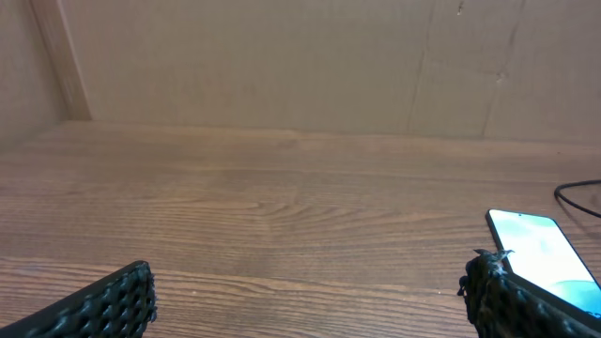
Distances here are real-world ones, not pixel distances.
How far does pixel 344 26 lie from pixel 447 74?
8.18 inches

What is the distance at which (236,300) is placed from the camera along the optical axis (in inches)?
10.98

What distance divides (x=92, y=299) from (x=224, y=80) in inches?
22.45

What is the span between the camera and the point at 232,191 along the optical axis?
1.417 feet

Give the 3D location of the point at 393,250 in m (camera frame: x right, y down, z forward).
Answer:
(0.102, 0.089, 0.336)

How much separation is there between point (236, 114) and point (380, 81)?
29.1 cm

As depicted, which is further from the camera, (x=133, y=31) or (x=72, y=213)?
(x=133, y=31)

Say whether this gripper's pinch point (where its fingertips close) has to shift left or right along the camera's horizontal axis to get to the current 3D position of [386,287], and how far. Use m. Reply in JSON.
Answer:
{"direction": "right", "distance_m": 0.083}

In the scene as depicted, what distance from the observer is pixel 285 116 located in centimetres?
61.7

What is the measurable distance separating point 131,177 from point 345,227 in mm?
328

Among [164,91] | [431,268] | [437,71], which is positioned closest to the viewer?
[431,268]

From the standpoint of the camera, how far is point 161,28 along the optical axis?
1.819 ft

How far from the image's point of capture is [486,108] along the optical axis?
0.576m

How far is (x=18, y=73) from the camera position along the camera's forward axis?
1.823 feet

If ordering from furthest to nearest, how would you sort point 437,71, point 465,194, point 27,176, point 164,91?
point 164,91
point 437,71
point 27,176
point 465,194

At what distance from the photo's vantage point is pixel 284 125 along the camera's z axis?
62.6 cm

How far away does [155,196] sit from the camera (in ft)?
1.374

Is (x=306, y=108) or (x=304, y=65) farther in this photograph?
(x=306, y=108)

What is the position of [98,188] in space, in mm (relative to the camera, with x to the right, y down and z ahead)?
(-291, 27, 434)

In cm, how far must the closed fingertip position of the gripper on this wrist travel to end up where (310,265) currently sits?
23.1

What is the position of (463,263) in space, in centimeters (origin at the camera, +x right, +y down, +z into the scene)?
(17.2, 9.9, 32.1)

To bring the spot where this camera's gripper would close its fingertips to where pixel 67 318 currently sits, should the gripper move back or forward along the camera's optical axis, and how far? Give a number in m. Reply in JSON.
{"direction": "back", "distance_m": 0.035}

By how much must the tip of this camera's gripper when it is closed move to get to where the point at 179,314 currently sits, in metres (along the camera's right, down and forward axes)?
(-0.106, 0.093, 0.171)

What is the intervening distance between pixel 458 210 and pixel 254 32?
443 millimetres

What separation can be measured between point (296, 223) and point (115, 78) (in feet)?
1.649

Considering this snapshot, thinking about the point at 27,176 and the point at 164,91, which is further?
the point at 164,91

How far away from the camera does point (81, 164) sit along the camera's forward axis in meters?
0.492
